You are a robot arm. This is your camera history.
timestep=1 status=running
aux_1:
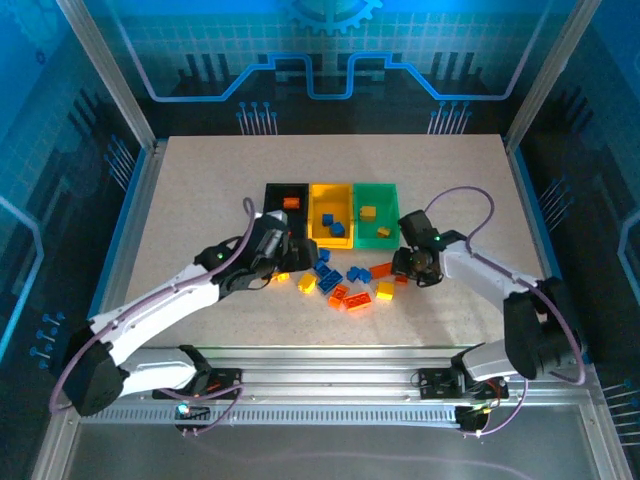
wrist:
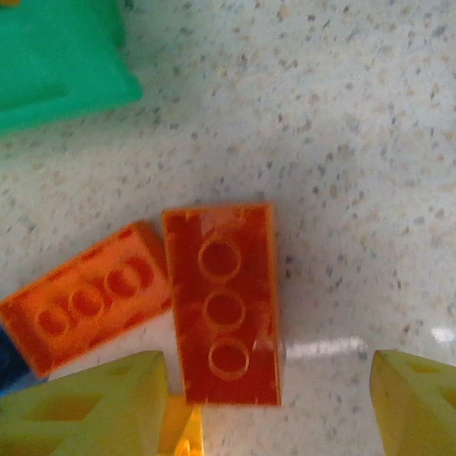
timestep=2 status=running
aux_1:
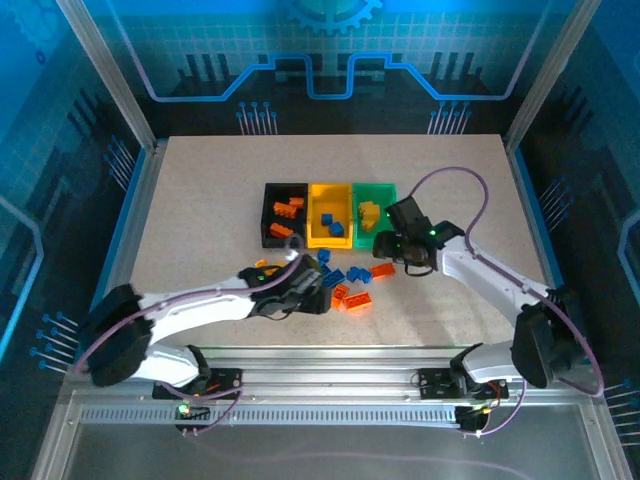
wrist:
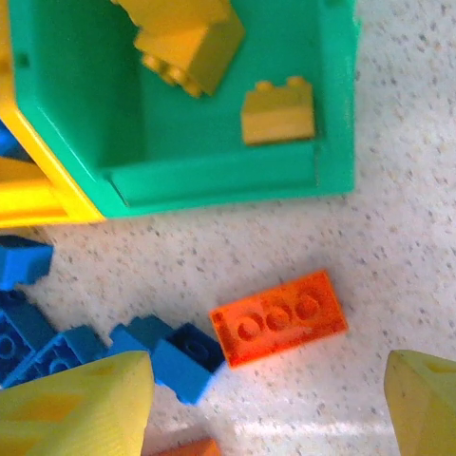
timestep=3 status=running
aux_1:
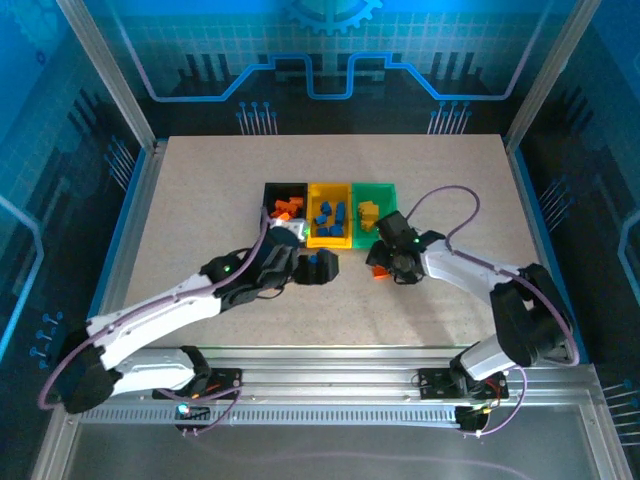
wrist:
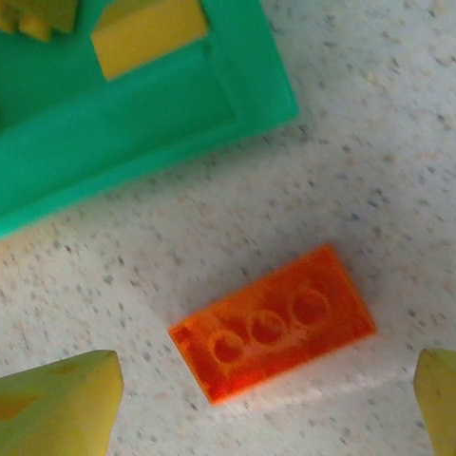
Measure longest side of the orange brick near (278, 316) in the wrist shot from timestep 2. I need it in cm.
Around 6 cm.
